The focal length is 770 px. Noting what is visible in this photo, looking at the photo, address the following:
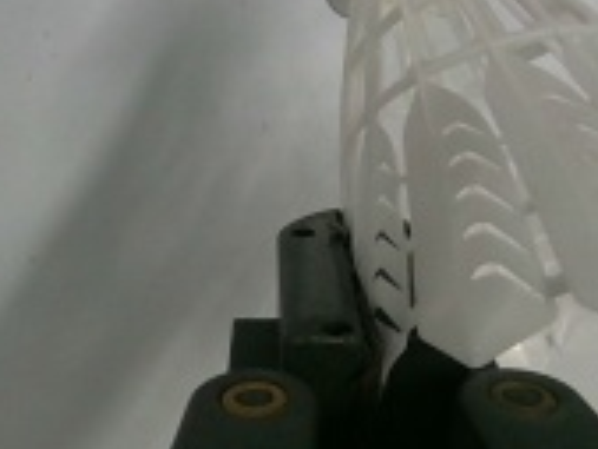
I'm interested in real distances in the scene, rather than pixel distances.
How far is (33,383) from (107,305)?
0.021m

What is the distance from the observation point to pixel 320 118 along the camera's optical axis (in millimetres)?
165

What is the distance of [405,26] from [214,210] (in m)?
0.073

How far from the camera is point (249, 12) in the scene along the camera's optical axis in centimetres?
16.2

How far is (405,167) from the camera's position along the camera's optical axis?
0.094 meters

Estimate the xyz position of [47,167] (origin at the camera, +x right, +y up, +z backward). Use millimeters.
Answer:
(-51, 11, -153)

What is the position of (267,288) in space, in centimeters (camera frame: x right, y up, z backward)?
(-0.7, -1.3, -16.1)

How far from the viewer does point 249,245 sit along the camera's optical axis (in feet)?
0.528

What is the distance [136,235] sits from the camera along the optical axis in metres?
0.156

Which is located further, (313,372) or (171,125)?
(171,125)

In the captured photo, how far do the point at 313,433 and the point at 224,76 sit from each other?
104 mm

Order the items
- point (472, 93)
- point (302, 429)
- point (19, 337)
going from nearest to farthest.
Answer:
point (302, 429), point (472, 93), point (19, 337)

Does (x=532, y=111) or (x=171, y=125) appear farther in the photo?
(x=171, y=125)

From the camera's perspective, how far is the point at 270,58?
163 millimetres

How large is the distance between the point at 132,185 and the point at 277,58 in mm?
41

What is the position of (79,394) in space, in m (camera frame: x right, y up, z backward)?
(-0.044, -0.034, -0.153)

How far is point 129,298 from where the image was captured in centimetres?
15.6

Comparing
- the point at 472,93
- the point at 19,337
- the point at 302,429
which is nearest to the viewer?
the point at 302,429

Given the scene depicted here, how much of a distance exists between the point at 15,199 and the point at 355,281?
8.3 cm

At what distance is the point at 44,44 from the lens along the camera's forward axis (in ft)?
0.504

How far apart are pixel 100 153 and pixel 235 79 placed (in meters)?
0.032

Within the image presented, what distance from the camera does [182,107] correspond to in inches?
6.25
